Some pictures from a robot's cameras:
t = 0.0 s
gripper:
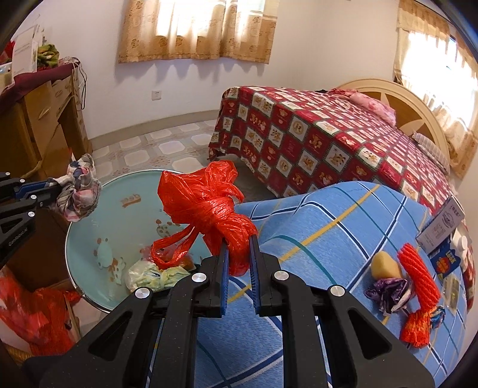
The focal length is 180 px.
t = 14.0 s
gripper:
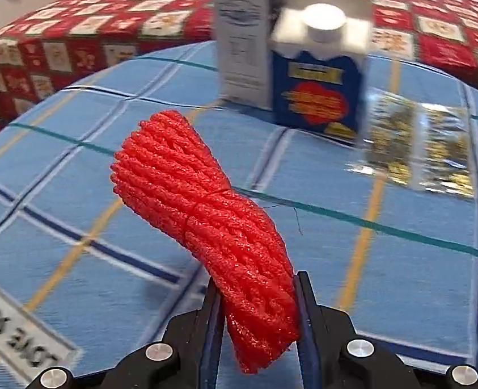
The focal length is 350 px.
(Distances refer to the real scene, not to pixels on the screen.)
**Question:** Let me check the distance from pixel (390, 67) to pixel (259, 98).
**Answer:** 15.9cm

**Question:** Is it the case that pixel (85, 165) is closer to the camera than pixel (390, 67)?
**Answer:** Yes

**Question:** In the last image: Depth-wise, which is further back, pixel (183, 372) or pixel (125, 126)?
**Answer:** Pixel (125, 126)

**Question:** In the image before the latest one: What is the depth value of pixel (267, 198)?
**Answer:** 111.9cm

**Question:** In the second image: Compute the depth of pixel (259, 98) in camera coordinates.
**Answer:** 30.6cm

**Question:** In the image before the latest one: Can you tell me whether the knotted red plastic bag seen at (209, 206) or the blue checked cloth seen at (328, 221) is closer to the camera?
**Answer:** The knotted red plastic bag

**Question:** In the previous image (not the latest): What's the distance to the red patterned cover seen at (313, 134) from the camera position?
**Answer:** 63.3cm

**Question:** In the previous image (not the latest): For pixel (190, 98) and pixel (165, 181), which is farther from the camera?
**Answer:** Pixel (190, 98)

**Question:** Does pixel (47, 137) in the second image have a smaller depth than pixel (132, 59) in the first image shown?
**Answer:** Yes

